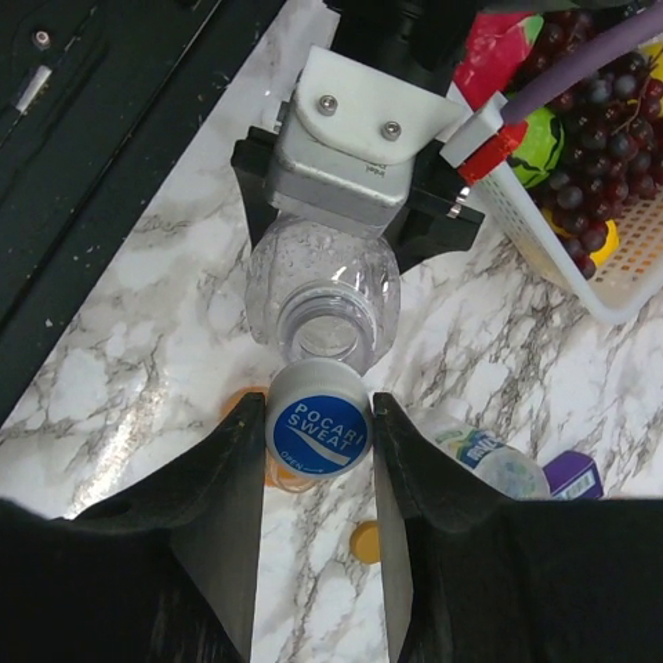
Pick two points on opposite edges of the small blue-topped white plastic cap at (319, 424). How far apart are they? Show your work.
Actual span ≈ 3.2 cm
Endpoints: (319, 358), (319, 478)
Span in the image = 478 − 358 = 120 px
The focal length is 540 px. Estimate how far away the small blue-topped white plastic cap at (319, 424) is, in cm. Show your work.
Distance = focal length × actual span / span in the image = 540 × 3.2 / 120 = 14.4 cm
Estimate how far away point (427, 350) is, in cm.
52.6
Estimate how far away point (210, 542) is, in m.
0.077
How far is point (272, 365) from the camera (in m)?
0.468
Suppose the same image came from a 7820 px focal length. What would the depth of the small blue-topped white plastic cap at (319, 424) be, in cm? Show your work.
Distance = focal length × actual span / span in the image = 7820 × 3.2 / 120 = 208.5 cm
